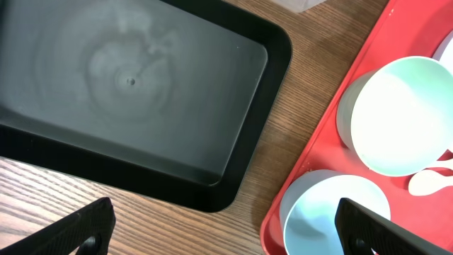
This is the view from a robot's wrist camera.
If the image were cropped to keep only x >= width / 2, would the spoon near (428,181) be cut out? No
If you cut the picture in two and binned the half without the white cup near (395,112), which half, right or left, did you bin? Left
If the robot's rightward approach in the camera view was meant to end in line with the spoon near (428,181), which error did it make, stopped short or overshot? Stopped short
To hold on to the part of the red tray near (414,25) with a single half-width crop, which side should I cut away, right or left? Left
